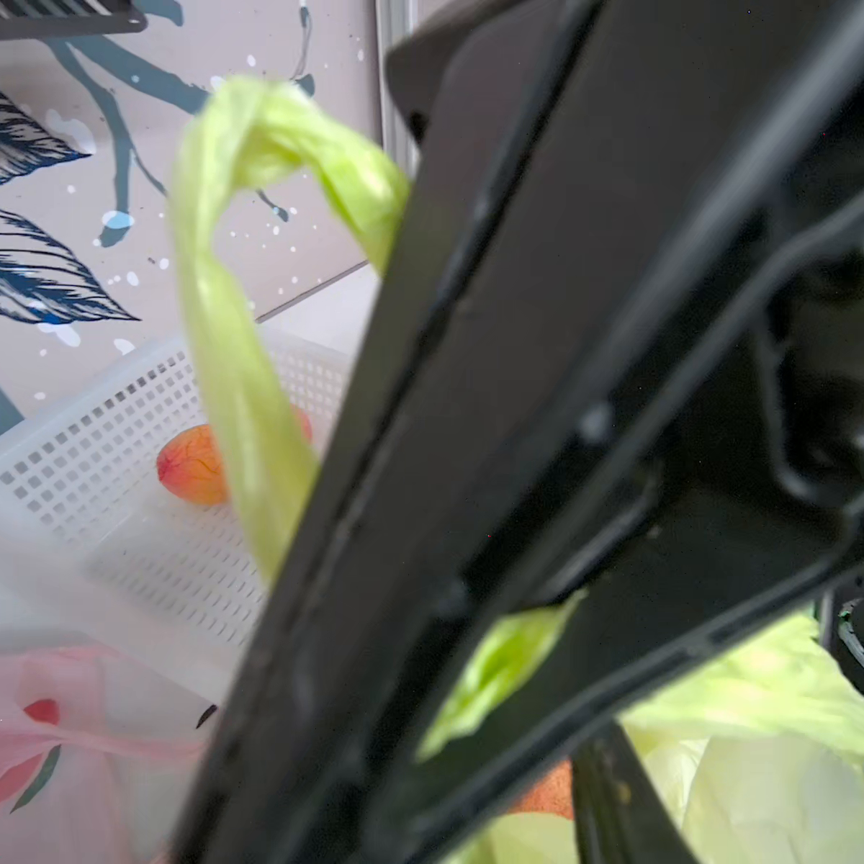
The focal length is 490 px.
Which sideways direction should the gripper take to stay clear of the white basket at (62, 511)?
right

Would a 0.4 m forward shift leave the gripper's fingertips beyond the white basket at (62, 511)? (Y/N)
Y

